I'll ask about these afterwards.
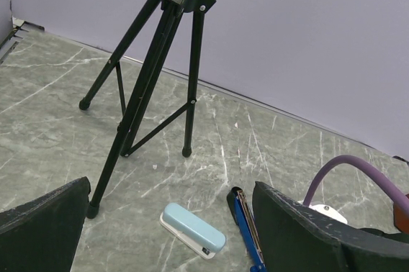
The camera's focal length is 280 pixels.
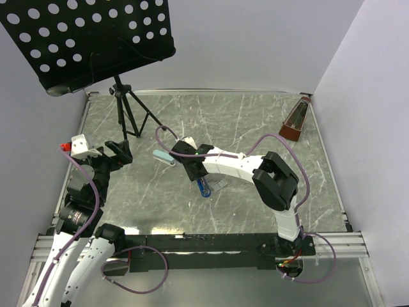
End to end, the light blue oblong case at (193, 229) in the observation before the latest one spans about 10.2 cm.
